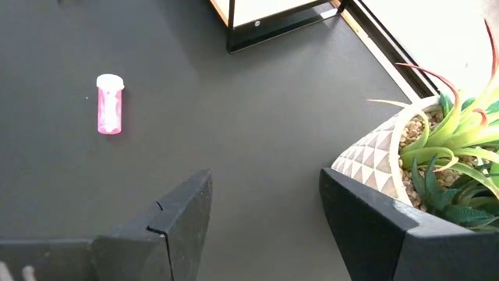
Where does the plant pot located at (366,162) sit laterally compared with the fingertips? -> I'd say 8.5 cm right.
Which horizontal and vertical shift centers the end effector on the pink bottle located at (110,82)? -> Roughly 16.3 cm left and 1.6 cm up.
tcp to the plant pot located at (366,162) along the approach axis, how far -> 8.7 cm from the fingertips.
Tell me how much farther the gripper must advance to line up with the pink bottle located at (110,82). -> The pink bottle located at (110,82): 18.8 cm.
